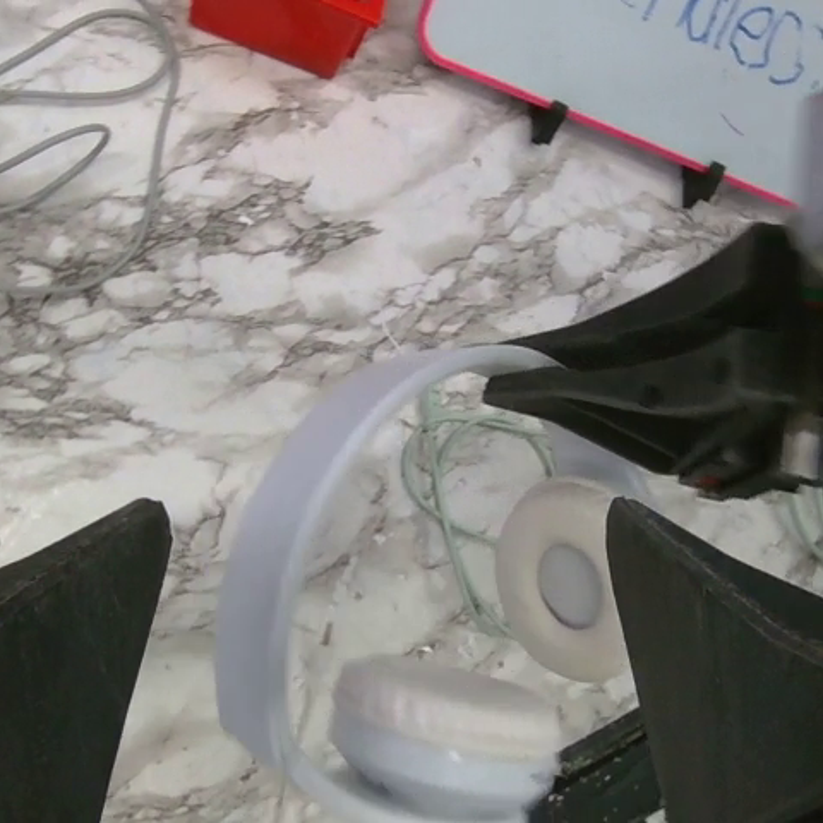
In a top-bottom mirrored copy of this photo, which side shows the curved pale headband at x=271, y=556, right or left?
=> left
Pushing the curved pale headband at x=271, y=556 from its right side in the image, would it travel toward the middle or the edge of the photo?
=> the edge
